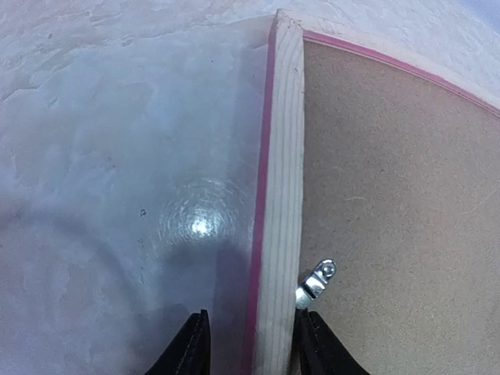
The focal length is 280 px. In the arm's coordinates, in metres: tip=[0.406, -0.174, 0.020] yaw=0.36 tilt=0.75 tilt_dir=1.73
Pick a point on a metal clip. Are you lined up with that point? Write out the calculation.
Metal clip: pixel (315, 283)
Where the gripper would land if lowered vertically: (254, 324)
Error right in the image ≈ 0.028 m
Error up in the image ≈ 0.014 m
Image right, in the arm's axes = (cos(yaw), sin(yaw)) = (cos(0.36), sin(0.36)) = (0.936, 0.352)
Image up, in the arm's axes = (-sin(yaw), cos(yaw)) = (-0.352, 0.936)
Move = error right × image right + error up × image up = 0.028 × (0.936, 0.352) + 0.014 × (-0.352, 0.936) = (0.021, 0.023) m
New position = tip + move = (0.406, -0.174) + (0.021, 0.023) = (0.427, -0.151) m
Length of the move = √(0.021² + 0.023²) = 0.031 m
Lined up (within 0.02 m)? 0.031 ≥ 0.02, so no
